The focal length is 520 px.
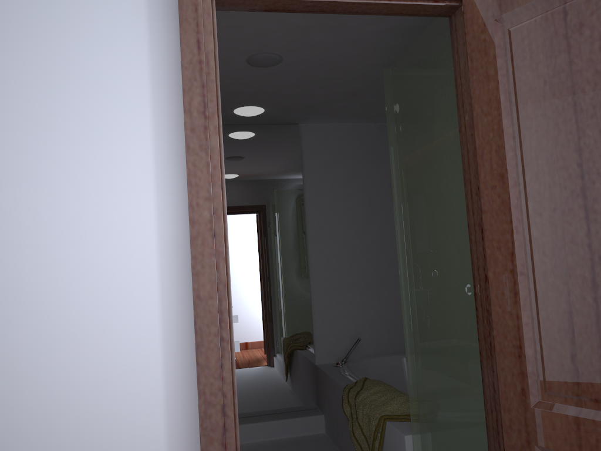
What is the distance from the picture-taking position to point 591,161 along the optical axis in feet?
3.78

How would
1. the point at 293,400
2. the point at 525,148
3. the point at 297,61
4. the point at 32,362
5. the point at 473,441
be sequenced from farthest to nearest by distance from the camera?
1. the point at 293,400
2. the point at 297,61
3. the point at 473,441
4. the point at 525,148
5. the point at 32,362

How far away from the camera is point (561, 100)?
1206 millimetres

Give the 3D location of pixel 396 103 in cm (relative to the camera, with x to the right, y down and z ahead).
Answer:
(42, -54, 230)

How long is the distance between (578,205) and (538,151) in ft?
0.53

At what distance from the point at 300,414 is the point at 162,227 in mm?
2915

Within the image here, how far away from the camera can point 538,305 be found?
4.12ft

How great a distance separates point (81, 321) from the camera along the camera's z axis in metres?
1.22

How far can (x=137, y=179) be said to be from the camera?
1.27 meters

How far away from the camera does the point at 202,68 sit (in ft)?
4.17

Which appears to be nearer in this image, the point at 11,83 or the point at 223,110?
the point at 11,83

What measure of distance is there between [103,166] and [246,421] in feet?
9.57

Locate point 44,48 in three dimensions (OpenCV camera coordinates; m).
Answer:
(-0.62, -0.43, 1.25)

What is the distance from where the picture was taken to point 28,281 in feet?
3.94

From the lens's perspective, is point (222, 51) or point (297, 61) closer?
point (222, 51)

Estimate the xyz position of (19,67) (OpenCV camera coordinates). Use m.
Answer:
(-0.67, -0.38, 1.24)

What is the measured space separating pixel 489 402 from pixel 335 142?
298 cm

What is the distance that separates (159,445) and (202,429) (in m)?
0.12

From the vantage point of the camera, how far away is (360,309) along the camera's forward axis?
160 inches

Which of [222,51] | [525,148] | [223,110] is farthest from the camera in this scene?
[223,110]

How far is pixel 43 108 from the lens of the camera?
4.07ft

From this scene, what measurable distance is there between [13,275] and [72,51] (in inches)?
21.7
